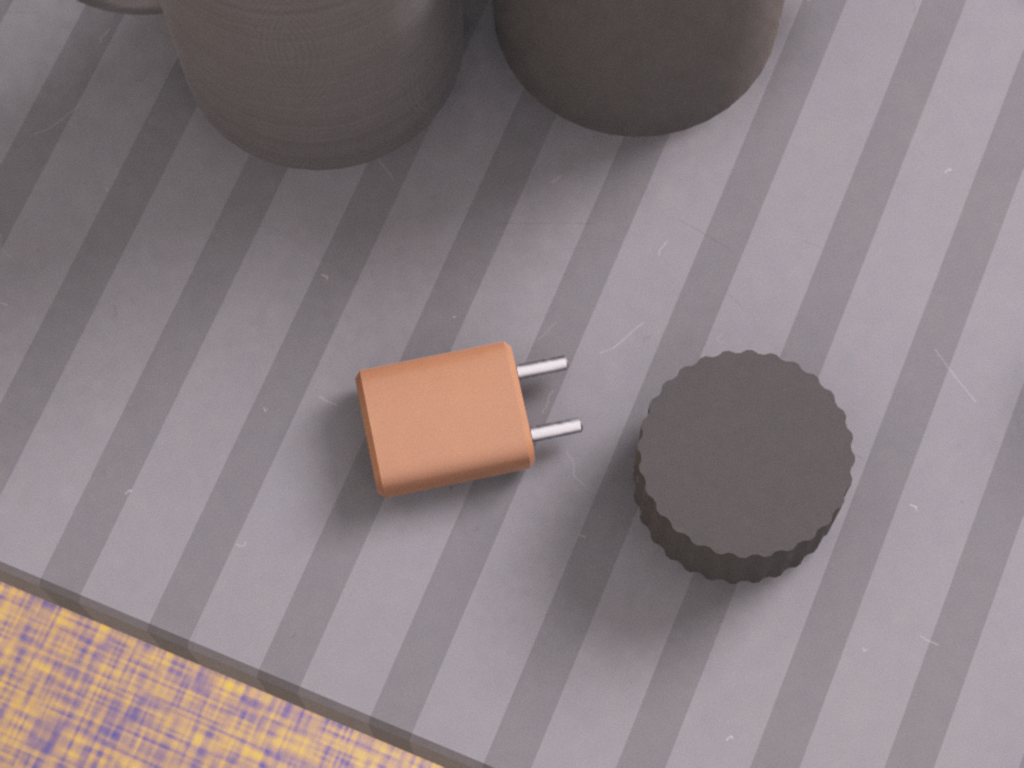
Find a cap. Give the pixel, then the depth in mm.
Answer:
(742, 466), 587 mm

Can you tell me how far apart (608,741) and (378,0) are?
20.9cm

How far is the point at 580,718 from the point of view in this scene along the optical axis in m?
0.60

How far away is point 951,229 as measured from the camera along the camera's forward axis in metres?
0.64

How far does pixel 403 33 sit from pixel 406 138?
0.06m

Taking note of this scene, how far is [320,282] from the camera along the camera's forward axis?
2.092 ft

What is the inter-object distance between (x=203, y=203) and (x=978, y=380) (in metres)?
0.23

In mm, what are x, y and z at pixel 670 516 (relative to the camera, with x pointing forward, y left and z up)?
(583, -42, -35)

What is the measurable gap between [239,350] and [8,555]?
87 mm

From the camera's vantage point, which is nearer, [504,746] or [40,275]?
[504,746]

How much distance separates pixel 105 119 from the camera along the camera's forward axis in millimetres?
654

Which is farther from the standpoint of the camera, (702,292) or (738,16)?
(702,292)

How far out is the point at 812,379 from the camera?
59.4 centimetres

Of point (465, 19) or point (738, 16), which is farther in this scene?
point (465, 19)

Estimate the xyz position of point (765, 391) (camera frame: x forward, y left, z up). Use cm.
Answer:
(59.3, -6.9, -0.2)

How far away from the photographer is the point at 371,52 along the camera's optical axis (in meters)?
0.59

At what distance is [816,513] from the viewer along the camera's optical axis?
1.911ft

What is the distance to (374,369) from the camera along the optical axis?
614 millimetres
